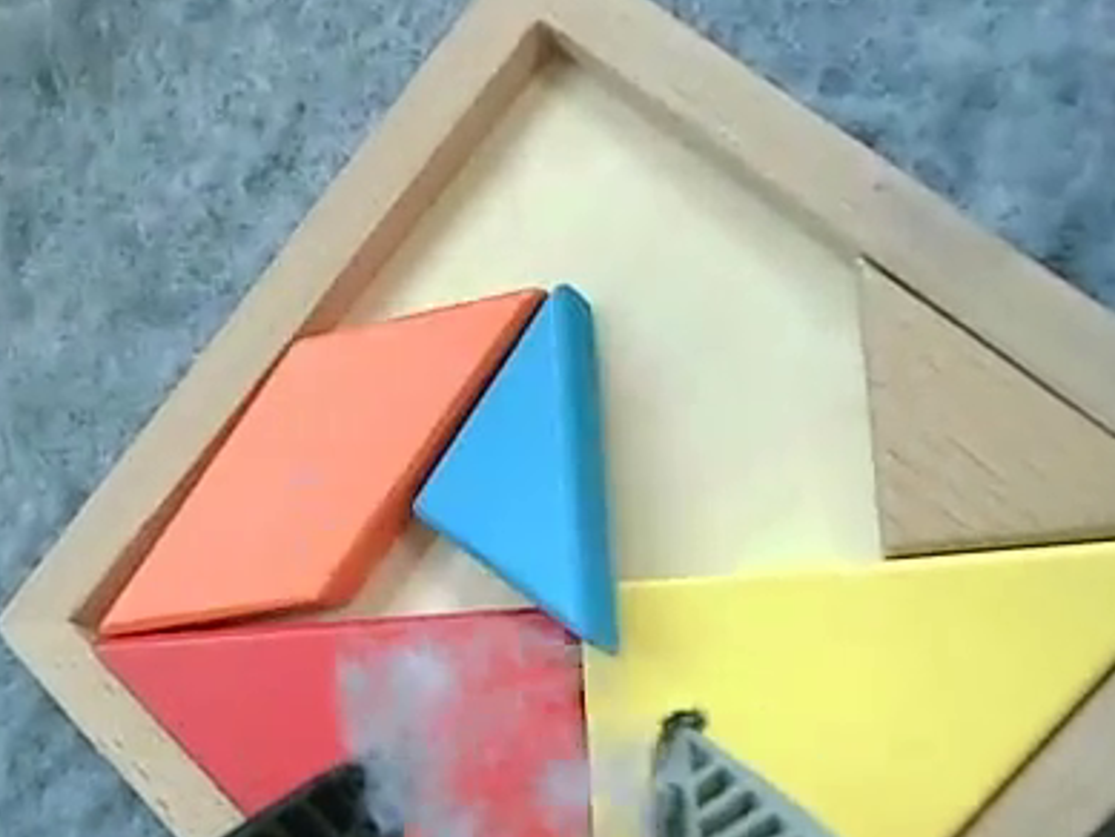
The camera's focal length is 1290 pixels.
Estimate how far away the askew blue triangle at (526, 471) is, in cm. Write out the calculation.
True size ≈ 2.2 cm
Edge pixels: (429, 478), (606, 467)
Apparent size = sqrt((606 - 429)^2 + (478 - 467)^2) = 177 px
Depth = focal length * true size / apparent size = 1290 * 2.2 / 177 = 16.0 cm
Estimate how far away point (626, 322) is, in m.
0.162
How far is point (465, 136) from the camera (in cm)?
16.9
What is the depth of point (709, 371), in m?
0.157
